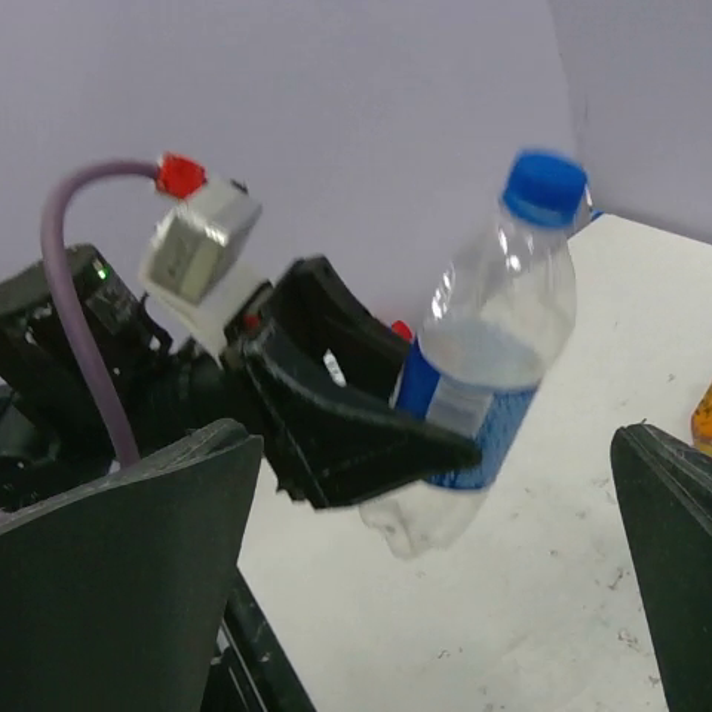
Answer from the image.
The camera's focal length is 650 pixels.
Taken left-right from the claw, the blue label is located 1.8 cm right.
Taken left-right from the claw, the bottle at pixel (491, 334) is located 2.2 cm right.
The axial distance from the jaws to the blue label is 8.6 cm.
